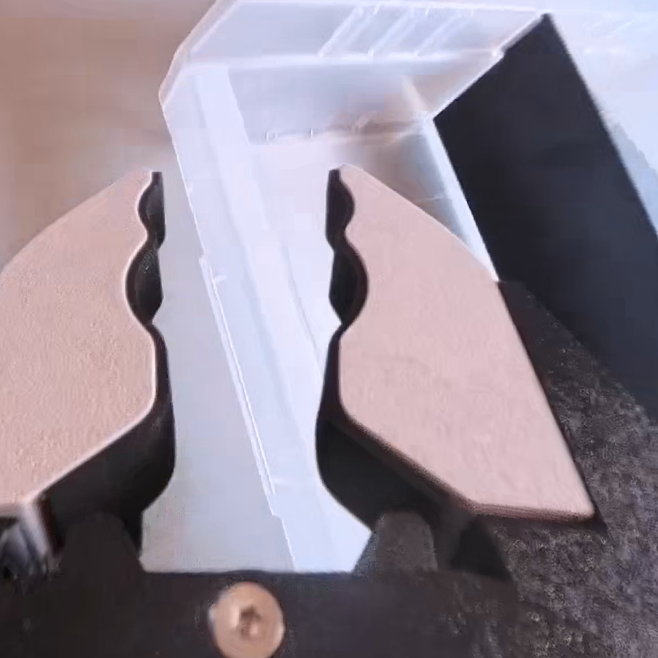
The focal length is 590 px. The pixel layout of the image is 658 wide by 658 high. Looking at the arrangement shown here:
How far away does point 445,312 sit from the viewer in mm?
92

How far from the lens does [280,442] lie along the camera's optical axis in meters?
0.176

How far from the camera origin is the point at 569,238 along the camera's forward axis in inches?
10.03

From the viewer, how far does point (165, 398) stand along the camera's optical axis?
3.00 inches

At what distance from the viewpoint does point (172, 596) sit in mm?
56

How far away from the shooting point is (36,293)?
0.086 meters

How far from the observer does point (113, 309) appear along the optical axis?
3.35 inches

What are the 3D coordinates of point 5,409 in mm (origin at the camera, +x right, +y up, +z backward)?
(-40, -9, -71)

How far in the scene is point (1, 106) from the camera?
0.602 feet

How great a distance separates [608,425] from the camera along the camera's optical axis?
80mm
